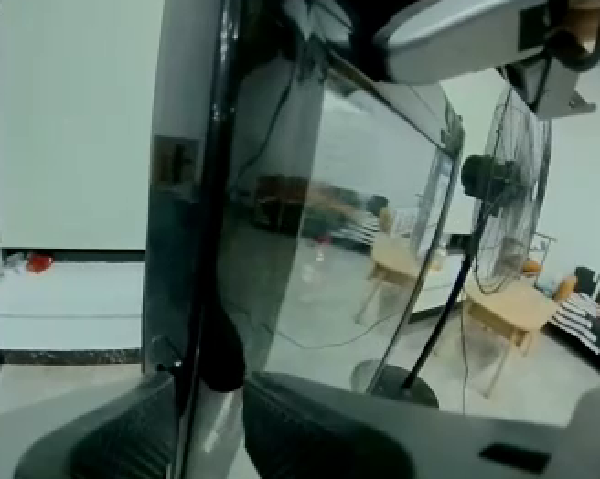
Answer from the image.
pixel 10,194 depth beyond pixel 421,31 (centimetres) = 58.9
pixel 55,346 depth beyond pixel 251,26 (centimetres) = 74.6
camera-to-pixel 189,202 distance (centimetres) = 7.7
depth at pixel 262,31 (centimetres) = 7.1
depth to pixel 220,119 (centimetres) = 7.1
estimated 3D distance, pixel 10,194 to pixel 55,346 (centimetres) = 68.5
